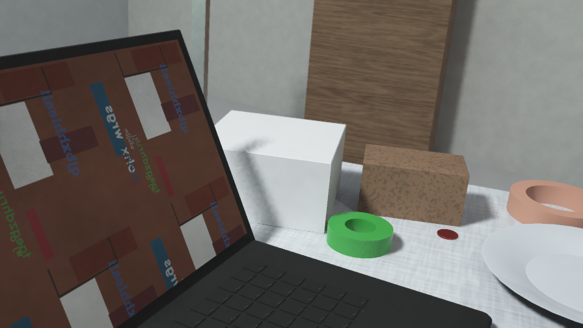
From the camera's point of view, which is nearer: the point at <216, 179> or the coin at <447, 234>?
a: the point at <216, 179>
b: the coin at <447, 234>

a

Estimate the true distance between the box at <284, 167> and the coin at <447, 234>.
a: 644 millimeters
b: 190 millimeters
c: 1184 millimeters
d: 350 millimeters

b

What distance separates the point at <25, 264> from the point at <8, 209>?
a: 88 millimeters
b: 56 millimeters
c: 36 millimeters

c

Distance of the point at <101, 193> relative to the point at <364, 227>?
a: 288 millimeters
b: 132 millimeters

a

camera to the box at <284, 167> distance pls
a: 621 millimeters
b: 412 millimeters

a

